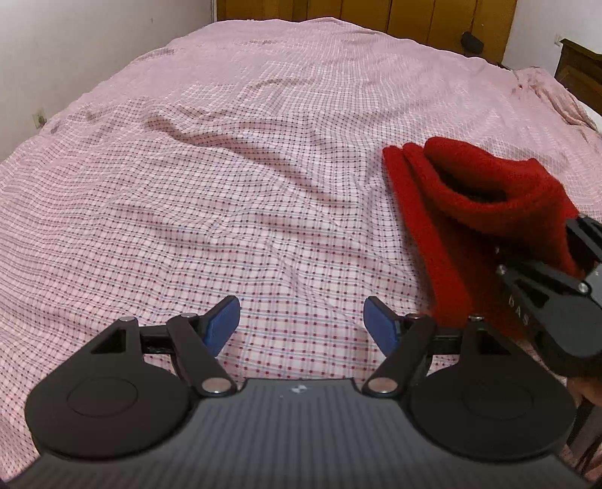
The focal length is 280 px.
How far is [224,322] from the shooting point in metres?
0.119

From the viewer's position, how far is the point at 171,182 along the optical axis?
0.278m

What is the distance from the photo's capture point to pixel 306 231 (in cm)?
24.3

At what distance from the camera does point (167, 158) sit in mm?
293

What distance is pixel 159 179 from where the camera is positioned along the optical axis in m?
0.280

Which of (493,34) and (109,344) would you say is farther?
(493,34)

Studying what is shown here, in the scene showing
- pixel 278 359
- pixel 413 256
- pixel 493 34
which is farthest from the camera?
pixel 493 34

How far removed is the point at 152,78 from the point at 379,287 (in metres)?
0.618

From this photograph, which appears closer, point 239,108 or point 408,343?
point 408,343

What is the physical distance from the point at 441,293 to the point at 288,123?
0.268 metres

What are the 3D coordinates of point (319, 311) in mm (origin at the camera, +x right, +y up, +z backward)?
(13, -51, -193)

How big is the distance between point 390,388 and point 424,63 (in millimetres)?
960

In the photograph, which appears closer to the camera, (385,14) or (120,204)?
(120,204)

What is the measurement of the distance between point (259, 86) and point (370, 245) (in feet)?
1.123

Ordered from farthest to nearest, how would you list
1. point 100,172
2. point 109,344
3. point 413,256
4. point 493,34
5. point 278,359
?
1. point 493,34
2. point 100,172
3. point 413,256
4. point 278,359
5. point 109,344

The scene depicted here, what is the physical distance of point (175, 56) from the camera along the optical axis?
1.960ft

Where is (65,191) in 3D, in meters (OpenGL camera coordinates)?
(-0.291, 0.058, -0.255)

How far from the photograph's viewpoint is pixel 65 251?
20.4cm

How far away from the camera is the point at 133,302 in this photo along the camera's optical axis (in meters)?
0.195

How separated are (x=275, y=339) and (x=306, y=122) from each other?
0.271 metres

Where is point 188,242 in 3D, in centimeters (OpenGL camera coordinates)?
(-9.8, -0.3, -23.1)

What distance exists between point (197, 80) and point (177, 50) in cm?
35.8

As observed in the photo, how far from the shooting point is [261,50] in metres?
0.614
